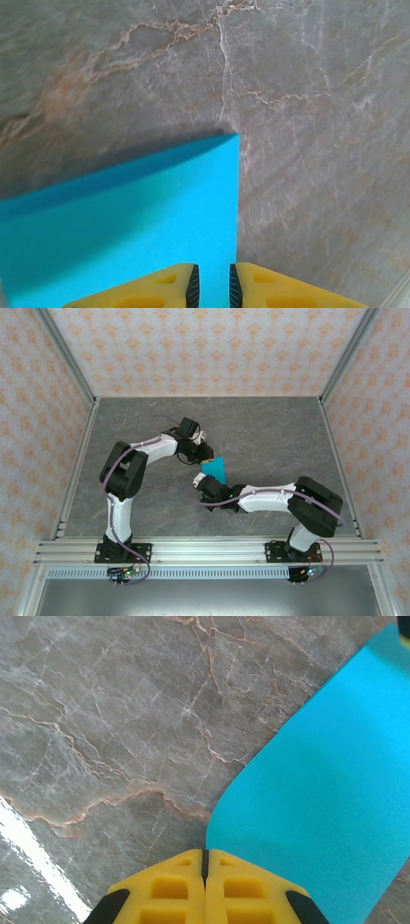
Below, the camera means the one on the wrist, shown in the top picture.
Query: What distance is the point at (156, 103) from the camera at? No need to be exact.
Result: approximately 4 inches
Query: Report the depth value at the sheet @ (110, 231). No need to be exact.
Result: approximately 4 inches
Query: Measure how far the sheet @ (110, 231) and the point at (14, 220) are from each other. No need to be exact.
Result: approximately 1 inch
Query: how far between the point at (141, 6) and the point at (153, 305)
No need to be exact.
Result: approximately 3 inches
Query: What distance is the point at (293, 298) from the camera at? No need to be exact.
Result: approximately 3 inches
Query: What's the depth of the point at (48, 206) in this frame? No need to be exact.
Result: approximately 4 inches
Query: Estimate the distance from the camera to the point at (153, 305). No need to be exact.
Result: approximately 3 inches
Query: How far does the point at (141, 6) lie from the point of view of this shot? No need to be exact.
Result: approximately 4 inches
